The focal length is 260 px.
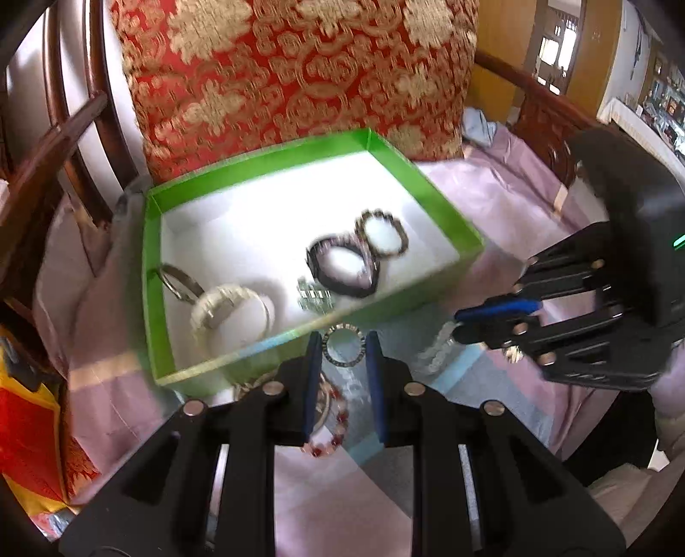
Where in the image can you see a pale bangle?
[230, 315]

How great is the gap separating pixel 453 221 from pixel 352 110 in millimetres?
160

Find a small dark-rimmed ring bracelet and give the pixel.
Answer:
(327, 349)

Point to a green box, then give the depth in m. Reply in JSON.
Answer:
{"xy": [151, 274], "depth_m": 0.175}

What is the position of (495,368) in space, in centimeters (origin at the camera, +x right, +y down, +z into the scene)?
(14.5, 9.0, 20.5)

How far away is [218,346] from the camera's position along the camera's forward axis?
20.7 cm

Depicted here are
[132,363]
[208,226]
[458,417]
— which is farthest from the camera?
[208,226]

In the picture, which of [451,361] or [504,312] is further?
[451,361]

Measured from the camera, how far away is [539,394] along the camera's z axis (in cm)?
18.3

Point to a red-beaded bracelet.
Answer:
(331, 444)

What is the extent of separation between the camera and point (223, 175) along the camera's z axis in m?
0.248

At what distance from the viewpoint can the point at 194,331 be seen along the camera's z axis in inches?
7.32

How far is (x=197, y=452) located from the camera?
0.047 metres

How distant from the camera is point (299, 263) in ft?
0.856

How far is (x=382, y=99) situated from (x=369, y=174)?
102 mm

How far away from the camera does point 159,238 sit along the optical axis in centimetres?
22.0

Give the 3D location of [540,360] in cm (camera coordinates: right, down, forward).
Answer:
(10.7, 4.7, 10.6)

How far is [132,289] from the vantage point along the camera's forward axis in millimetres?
166

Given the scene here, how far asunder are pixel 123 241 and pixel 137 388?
0.129 meters

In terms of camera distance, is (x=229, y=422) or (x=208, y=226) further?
(x=208, y=226)

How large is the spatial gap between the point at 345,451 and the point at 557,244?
22.1 cm
